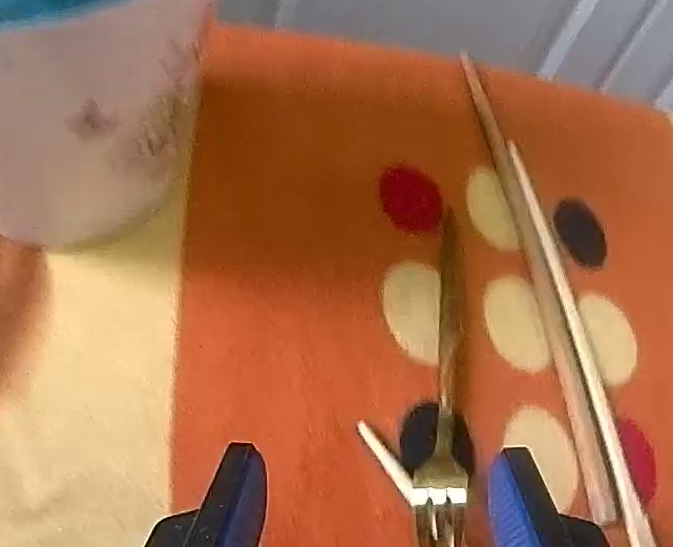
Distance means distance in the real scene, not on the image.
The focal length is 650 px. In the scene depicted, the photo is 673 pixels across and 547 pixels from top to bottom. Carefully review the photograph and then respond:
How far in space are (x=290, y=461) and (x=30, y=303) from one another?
0.11m

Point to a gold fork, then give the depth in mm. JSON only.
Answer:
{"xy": [445, 382], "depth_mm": 225}

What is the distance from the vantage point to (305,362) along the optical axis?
0.22 m

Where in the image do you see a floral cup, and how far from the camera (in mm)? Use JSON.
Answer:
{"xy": [67, 118], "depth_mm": 162}

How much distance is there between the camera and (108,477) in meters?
0.19

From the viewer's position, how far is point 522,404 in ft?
0.75

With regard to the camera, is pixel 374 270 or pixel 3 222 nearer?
pixel 3 222

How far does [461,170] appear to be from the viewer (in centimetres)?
28.4

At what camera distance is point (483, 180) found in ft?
0.93

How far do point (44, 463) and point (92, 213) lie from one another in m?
0.09

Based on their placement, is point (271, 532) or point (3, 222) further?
point (3, 222)

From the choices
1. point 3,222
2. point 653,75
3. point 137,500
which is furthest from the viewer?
point 653,75

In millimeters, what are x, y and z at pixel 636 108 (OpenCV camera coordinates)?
(174, -99, 342)

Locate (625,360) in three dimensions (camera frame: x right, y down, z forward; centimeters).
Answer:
(12.0, 3.5, 24.8)

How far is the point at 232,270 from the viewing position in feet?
0.77

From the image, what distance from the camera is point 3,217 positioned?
0.684ft

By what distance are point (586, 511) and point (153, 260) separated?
182 millimetres

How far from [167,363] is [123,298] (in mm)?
30

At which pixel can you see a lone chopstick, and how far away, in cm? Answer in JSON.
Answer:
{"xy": [388, 459], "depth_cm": 20.6}

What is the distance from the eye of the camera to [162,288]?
226mm
